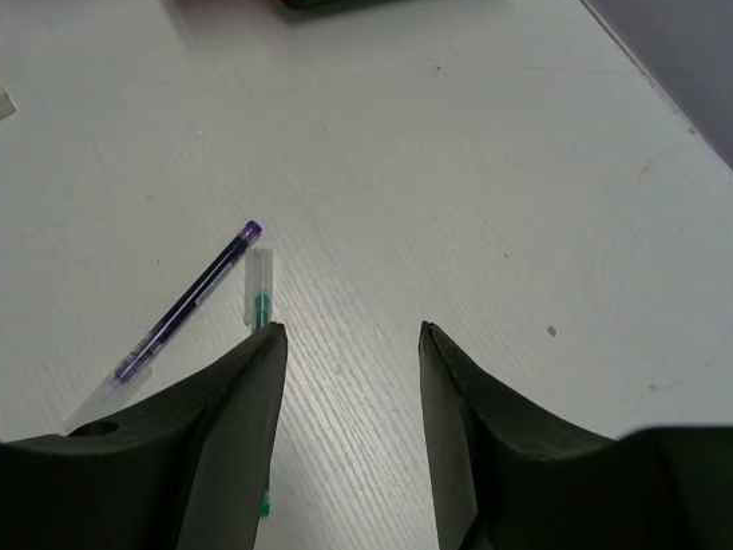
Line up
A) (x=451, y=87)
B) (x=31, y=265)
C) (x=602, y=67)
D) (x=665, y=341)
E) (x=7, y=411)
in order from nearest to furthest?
(x=7, y=411), (x=31, y=265), (x=665, y=341), (x=451, y=87), (x=602, y=67)

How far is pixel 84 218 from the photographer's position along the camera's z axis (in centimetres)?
29.3

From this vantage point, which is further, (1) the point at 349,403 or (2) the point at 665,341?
(2) the point at 665,341

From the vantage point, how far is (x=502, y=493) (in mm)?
61

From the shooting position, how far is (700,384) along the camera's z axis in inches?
13.12

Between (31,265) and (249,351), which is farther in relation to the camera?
(31,265)

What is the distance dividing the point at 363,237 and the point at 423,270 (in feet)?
0.139

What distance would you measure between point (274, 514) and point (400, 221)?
18.3 cm

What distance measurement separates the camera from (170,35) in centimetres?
35.1

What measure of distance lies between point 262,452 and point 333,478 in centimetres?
15.8

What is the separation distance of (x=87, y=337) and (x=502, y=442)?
10.24 inches

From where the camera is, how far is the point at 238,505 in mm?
102

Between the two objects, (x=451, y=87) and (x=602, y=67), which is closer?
(x=451, y=87)

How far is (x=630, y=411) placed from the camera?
31.6 cm

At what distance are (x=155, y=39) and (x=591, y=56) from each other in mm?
335

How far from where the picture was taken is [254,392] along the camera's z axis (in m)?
0.114

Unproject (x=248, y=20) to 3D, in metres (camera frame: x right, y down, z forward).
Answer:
(-0.083, -0.179, 0.369)

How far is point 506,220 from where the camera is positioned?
0.350m

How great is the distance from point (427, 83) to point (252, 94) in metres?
0.126

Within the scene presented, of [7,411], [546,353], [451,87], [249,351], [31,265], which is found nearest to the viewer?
[249,351]

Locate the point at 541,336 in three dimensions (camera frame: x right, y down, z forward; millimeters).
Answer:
(108, 38, 323)

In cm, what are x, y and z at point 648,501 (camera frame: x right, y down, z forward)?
(1.9, 1.6, 3.5)

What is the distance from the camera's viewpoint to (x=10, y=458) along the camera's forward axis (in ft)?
0.138
